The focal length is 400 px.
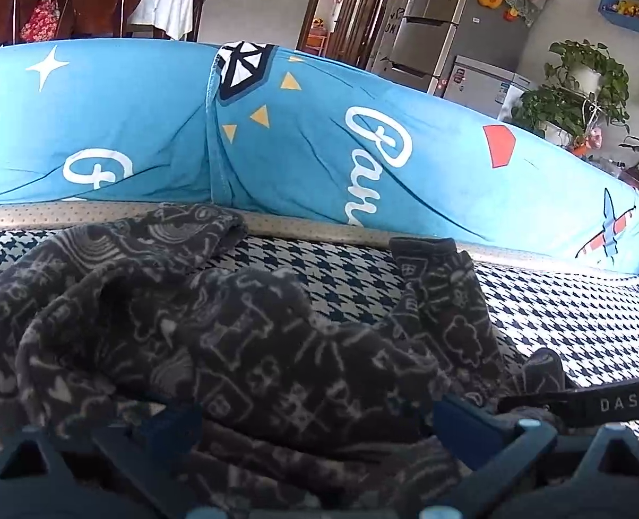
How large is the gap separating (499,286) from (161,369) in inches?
14.65

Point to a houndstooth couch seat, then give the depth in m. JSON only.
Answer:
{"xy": [579, 325], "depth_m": 0.408}

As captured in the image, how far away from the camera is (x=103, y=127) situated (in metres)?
0.329

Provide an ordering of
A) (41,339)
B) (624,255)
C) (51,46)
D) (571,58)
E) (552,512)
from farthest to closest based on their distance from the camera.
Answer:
(571,58) → (624,255) → (51,46) → (41,339) → (552,512)

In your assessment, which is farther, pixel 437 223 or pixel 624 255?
pixel 624 255

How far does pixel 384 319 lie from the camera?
1.007 ft

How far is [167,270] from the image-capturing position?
23.5 centimetres

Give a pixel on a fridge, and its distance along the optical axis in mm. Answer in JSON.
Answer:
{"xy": [447, 22], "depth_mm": 1897}

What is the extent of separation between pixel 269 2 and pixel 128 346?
408.3 centimetres

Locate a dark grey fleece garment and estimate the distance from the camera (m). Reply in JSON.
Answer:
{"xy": [207, 335], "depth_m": 0.199}

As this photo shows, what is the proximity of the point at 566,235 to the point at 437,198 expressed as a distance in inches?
10.27

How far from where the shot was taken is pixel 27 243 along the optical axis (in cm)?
28.7

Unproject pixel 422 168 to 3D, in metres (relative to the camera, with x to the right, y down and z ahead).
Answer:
(0.117, -0.106, 0.434)

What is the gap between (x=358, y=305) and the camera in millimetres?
326

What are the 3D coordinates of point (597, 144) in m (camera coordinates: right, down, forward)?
(1.278, -0.579, 1.452)

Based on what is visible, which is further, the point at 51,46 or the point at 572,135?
the point at 572,135

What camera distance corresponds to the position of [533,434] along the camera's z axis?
0.080 meters

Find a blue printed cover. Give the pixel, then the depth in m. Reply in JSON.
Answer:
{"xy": [314, 138], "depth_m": 0.391}

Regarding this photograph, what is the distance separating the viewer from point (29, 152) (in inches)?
12.22

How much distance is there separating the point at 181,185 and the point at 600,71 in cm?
187.3

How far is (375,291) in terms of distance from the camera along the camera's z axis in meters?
0.348
